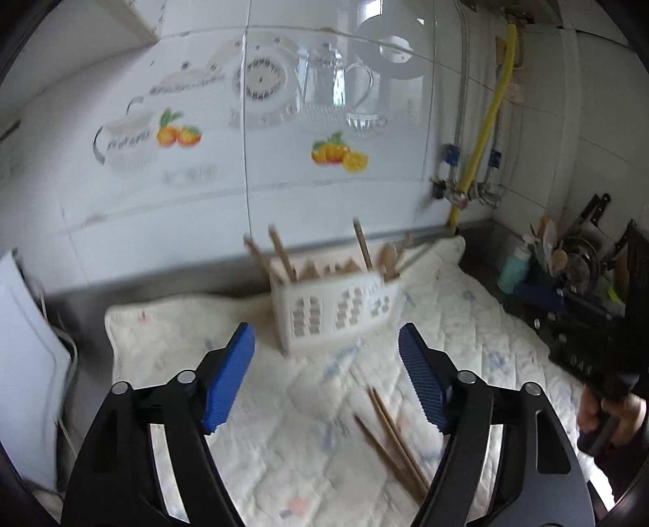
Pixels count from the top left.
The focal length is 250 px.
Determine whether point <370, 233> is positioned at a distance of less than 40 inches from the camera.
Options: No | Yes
Yes
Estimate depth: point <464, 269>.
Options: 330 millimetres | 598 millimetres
598 millimetres
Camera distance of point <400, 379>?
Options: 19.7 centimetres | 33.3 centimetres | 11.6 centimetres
33.3 centimetres
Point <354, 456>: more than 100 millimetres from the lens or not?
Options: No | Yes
Yes
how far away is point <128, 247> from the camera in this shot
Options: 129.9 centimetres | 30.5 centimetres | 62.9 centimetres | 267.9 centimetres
30.5 centimetres
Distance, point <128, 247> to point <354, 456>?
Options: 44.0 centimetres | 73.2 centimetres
44.0 centimetres
